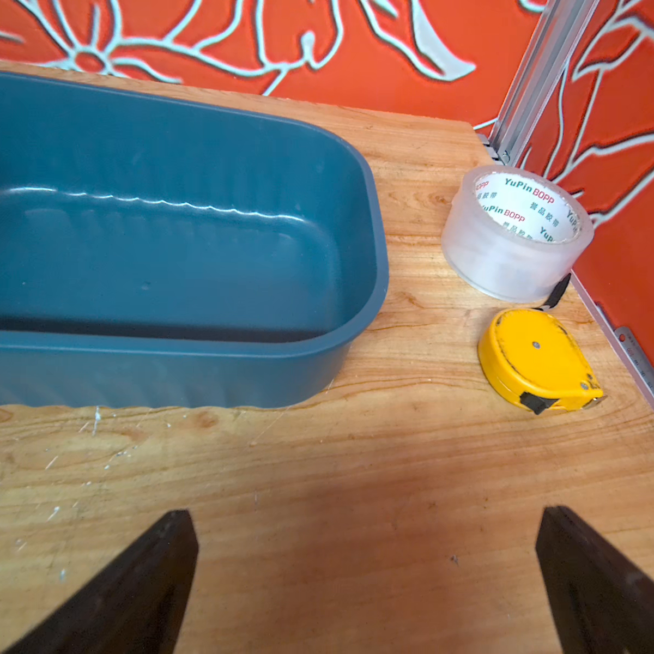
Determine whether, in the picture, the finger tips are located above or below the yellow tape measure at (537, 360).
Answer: below
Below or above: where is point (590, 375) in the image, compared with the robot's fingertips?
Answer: above
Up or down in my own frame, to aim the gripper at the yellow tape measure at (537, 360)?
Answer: down
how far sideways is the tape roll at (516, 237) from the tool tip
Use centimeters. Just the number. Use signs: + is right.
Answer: 9.5
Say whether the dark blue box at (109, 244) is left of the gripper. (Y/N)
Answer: Y
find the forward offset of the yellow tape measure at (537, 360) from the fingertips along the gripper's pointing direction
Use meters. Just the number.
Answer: 0.115
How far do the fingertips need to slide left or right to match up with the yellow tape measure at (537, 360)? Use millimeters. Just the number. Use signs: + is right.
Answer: 96
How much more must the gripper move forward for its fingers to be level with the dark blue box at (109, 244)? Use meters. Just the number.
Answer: 0.150
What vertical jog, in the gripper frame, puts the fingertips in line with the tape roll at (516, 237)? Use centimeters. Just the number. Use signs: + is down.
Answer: -2.6
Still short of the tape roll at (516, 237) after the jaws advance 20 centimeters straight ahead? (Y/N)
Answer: N
